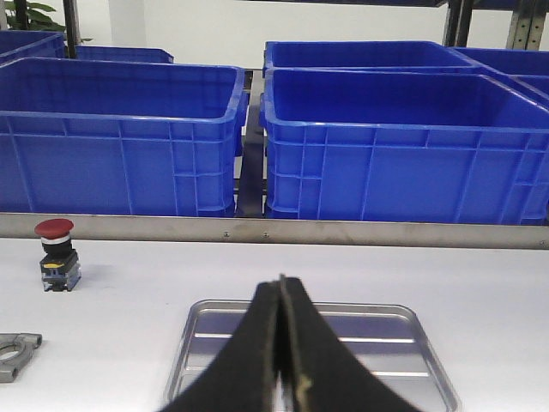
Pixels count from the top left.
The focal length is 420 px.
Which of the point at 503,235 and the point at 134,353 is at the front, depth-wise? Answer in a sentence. The point at 134,353 is the nearer one.
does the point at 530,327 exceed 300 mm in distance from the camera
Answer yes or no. Yes.
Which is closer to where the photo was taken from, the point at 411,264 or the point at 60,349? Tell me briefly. Going with the point at 60,349.
